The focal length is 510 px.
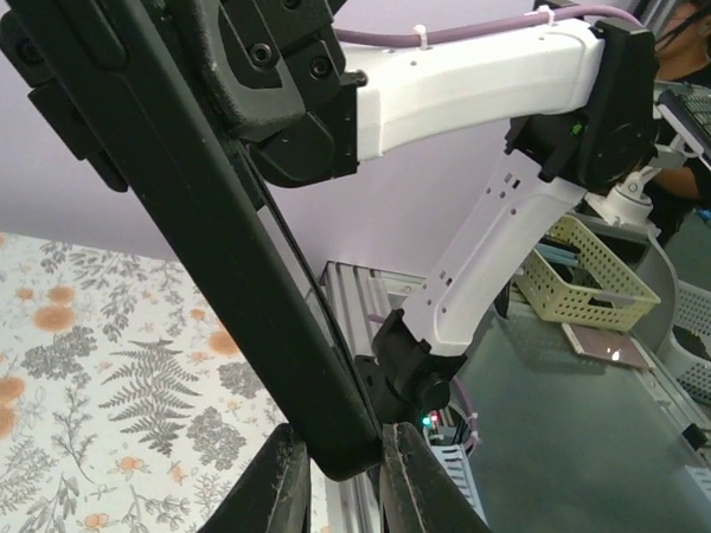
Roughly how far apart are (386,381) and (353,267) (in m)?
0.321

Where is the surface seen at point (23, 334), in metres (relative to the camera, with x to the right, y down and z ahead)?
(-0.361, 0.074, 0.539)

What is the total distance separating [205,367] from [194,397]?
46mm

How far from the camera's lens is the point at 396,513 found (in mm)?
63

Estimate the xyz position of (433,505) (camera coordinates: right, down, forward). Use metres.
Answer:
(0.009, 0.029, 0.063)

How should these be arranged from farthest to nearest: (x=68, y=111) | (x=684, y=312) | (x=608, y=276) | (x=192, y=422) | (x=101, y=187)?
1. (x=684, y=312)
2. (x=608, y=276)
3. (x=101, y=187)
4. (x=192, y=422)
5. (x=68, y=111)

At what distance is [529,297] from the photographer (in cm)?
91.6

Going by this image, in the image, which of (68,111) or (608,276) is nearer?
(68,111)

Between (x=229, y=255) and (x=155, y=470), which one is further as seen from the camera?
(x=155, y=470)

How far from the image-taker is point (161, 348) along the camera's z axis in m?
0.585

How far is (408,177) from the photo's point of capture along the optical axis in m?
0.773

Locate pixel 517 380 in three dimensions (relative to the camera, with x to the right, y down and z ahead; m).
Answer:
(0.230, 0.163, 0.741)

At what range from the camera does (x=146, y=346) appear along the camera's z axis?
580mm

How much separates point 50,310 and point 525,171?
0.531m

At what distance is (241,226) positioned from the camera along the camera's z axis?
2.65 inches

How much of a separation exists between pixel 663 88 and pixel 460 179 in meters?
0.287

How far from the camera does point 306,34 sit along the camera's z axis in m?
0.178

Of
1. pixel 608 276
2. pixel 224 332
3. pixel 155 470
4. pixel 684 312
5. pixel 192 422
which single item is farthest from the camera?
pixel 684 312

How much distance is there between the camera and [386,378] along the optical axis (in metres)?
0.555

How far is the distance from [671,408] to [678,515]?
0.221m

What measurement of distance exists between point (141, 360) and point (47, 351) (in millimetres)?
96

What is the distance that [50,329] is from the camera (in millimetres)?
554

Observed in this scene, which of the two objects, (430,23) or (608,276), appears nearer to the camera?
(430,23)
